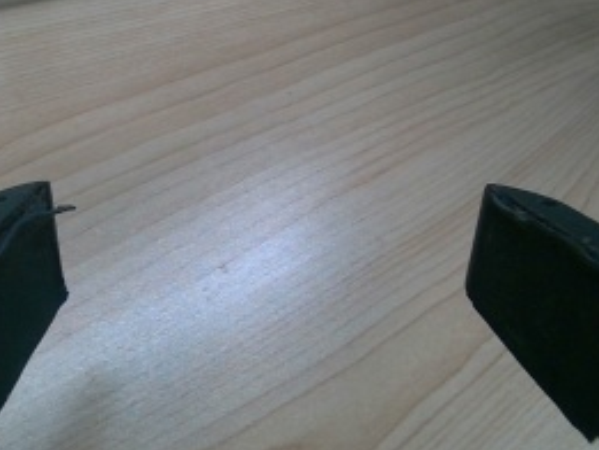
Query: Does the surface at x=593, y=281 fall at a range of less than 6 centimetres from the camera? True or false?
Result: false
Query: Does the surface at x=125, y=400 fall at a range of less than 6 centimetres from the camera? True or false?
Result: false
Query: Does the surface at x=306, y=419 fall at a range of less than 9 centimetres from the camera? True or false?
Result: false
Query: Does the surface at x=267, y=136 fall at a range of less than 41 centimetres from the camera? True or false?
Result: true
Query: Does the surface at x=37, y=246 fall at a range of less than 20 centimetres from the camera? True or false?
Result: true
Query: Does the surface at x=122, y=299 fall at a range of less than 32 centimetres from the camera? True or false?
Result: true
